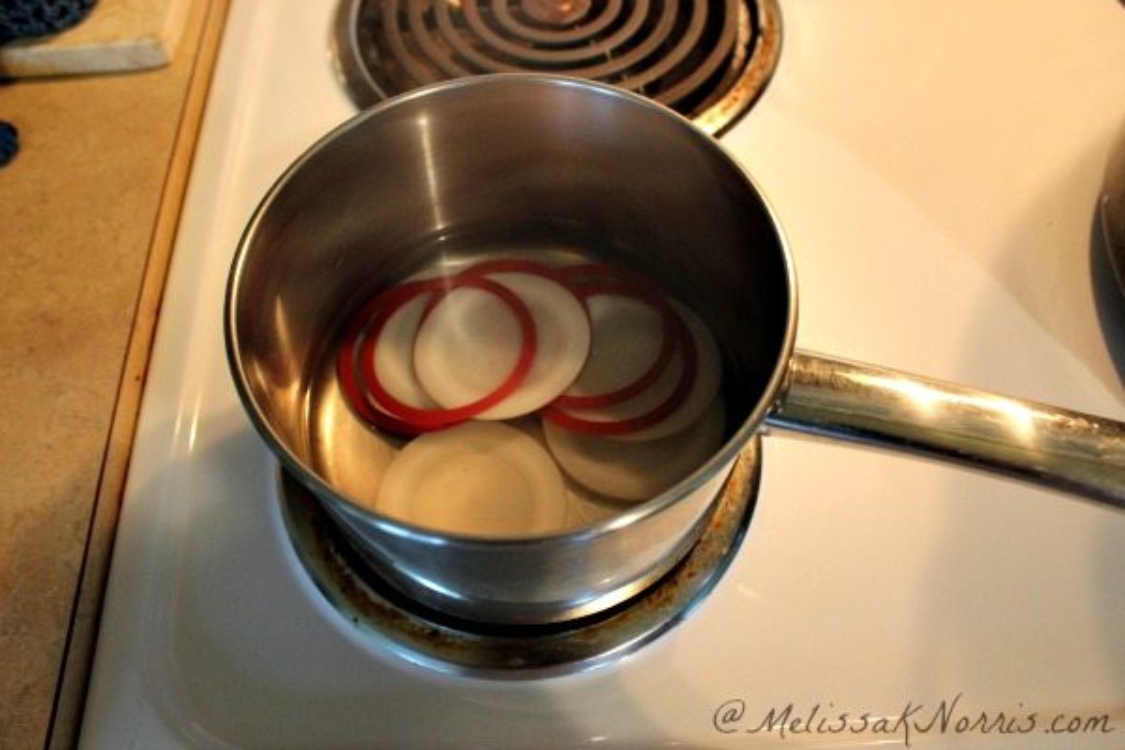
Tell me the width of the pot rim in the real world.
Answer: around 0.154m
Planning a pinch grasp: is the red rubber gasket ring at (x=437, y=295) narrower than the 0.05m finger gap? Yes or no?
Answer: no
Where along the depth axis is the pot rim, counting from the camera?
Answer: around 0.371m
Could you estimate how far the red rubber gasket ring at (x=437, y=295) is from the camera?
Answer: around 0.563m
